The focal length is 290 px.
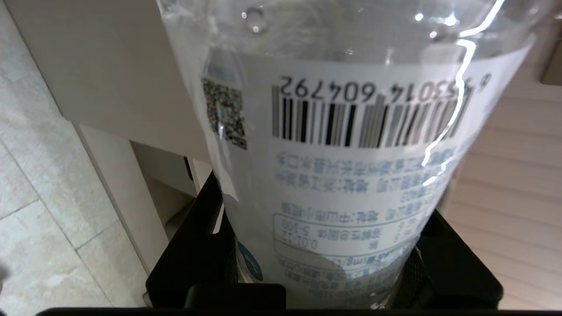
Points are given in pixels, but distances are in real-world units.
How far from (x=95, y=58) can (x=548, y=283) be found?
121.3 centimetres

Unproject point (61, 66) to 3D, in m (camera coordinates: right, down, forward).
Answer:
(-0.457, -0.202, 0.594)

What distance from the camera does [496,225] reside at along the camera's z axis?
0.773 meters

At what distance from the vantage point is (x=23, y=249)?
720mm

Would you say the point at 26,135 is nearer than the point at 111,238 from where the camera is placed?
Yes

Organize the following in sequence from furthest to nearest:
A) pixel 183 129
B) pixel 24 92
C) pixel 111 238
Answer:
1. pixel 111 238
2. pixel 24 92
3. pixel 183 129

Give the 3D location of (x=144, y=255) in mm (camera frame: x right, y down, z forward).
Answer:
(-487, 331, 1023)

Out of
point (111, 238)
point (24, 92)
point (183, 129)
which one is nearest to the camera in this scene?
point (183, 129)

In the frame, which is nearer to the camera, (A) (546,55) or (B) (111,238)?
(A) (546,55)

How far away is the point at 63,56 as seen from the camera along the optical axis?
57.0 cm

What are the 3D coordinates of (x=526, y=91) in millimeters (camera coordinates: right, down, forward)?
(518, -150, 599)

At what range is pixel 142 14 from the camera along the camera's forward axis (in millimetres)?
405

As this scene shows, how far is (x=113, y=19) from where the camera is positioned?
1.440ft

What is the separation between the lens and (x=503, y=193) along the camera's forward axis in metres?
0.722

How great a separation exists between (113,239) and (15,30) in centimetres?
61.9

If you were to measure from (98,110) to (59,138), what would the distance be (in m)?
0.225

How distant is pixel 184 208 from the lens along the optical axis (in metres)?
1.112

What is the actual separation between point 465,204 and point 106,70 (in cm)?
91.7

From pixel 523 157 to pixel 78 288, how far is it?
1253 mm

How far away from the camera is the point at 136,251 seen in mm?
1018

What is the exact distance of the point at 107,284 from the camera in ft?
3.093

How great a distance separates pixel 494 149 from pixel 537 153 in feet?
0.259
